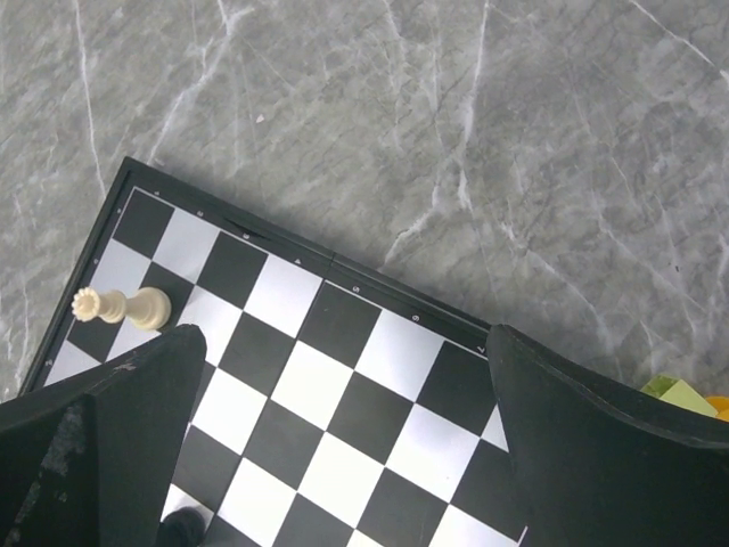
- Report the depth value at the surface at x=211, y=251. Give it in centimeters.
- about 28.9 centimetres
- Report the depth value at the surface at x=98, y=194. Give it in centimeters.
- about 34.2 centimetres
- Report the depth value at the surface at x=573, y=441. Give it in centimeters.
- about 8.9 centimetres
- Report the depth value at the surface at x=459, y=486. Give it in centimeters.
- about 23.9 centimetres
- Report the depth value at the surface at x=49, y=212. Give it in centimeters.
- about 35.2 centimetres
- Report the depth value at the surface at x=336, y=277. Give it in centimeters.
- about 26.8 centimetres
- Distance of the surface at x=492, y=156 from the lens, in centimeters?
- about 27.3 centimetres
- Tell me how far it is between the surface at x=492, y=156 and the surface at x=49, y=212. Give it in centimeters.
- about 30.9 centimetres
